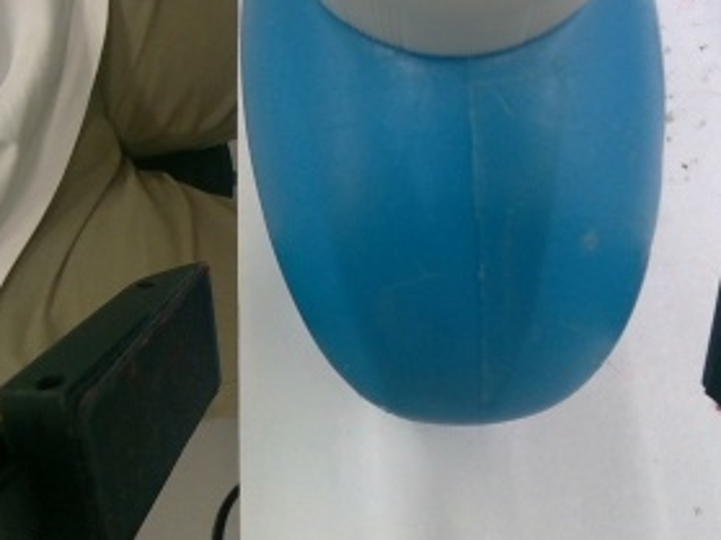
How much distance separates the camera from the spot at x=295, y=293? Answer in cm. around 7.2 centimeters
What distance separates the bottle at x=448, y=205 from the camera? Answer in cm. around 5.7 centimeters
Give an estimate of the distance between the spot at x=606, y=499 and the spot at x=24, y=63. Answer in cm. around 36.5 centimeters
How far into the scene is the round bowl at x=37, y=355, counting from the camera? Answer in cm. round bowl not visible
